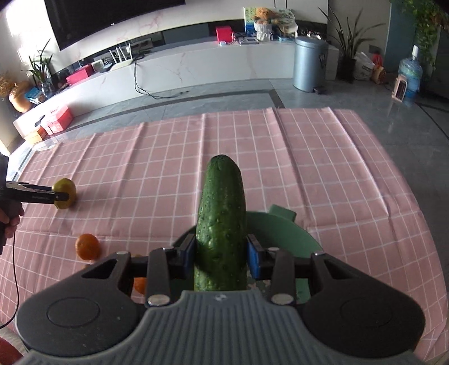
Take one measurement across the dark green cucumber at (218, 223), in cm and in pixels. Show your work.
Physical size ~ 3.1 cm
Opposite edges: (197, 223), (246, 223)
Size in the image = 246 - 197 = 49 px
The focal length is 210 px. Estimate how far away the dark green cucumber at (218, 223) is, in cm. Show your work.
Depth = focal length * physical size / size in the image = 210 * 3.1 / 49 = 13.3 cm
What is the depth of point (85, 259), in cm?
28.7
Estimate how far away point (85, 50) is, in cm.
129.0
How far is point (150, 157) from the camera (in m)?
0.441
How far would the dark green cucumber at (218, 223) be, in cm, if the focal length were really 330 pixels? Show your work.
Depth = focal length * physical size / size in the image = 330 * 3.1 / 49 = 20.9 cm
